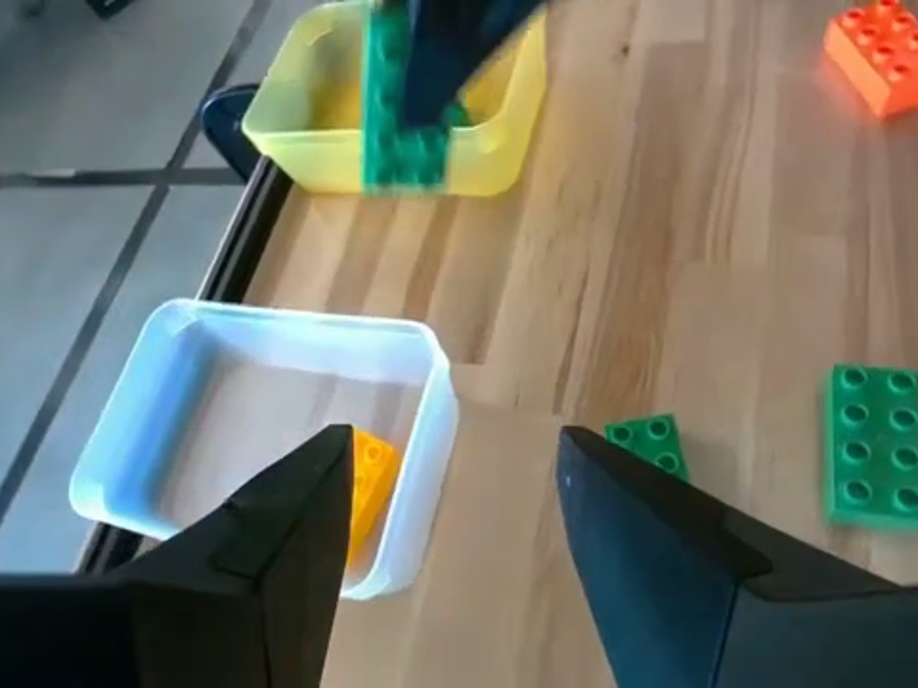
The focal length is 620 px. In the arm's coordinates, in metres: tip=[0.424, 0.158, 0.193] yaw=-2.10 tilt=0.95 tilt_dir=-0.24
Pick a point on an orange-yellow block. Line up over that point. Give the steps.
Orange-yellow block: at (884, 48)
Spot straight below the gripper: (604, 613)
Gap right in the picture ~ 0.186 m
Gap up in the picture ~ 0.258 m
Picture right, in the arm's axes = (cos(yaw), sin(yaw)) = (cos(-2.10), sin(-2.10)) = (-0.505, -0.863)
Picture up, in the arm's axes = (-sin(yaw), cos(yaw)) = (0.863, -0.505)
Move = gap right * picture right + gap up * picture up = 0.186 * (-0.505, -0.863) + 0.258 * (0.863, -0.505) = (0.129, -0.291) m
Goal = tip + move = (0.424, 0.158) + (0.129, -0.291) = (0.553, -0.133) m
Length of the move = sqrt(0.129**2 + (-0.291)**2) = 0.318 m
Already lined up (within 0.02 m)? 0.318 >= 0.02, so no
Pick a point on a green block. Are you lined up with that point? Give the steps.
Green block: at (878, 486)
Spot straight below the gripper: (604, 613)
Gap right in the picture ~ 0.111 m
Gap up in the picture ~ 0.036 m
Picture right, in the arm's axes = (cos(yaw), sin(yaw)) = (cos(-2.10), sin(-2.10)) = (-0.505, -0.863)
Picture up, in the arm's axes = (-sin(yaw), cos(yaw)) = (0.863, -0.505)
Move = gap right * picture right + gap up * picture up = 0.111 * (-0.505, -0.863) + 0.036 * (0.863, -0.505) = (-0.025, -0.114) m
Goal = tip + move = (0.424, 0.158) + (-0.025, -0.114) = (0.399, 0.044) m
Length of the move = sqrt((-0.025)**2 + (-0.114)**2) = 0.117 m
Lined up (within 0.02 m)? 0.117 >= 0.02, so no
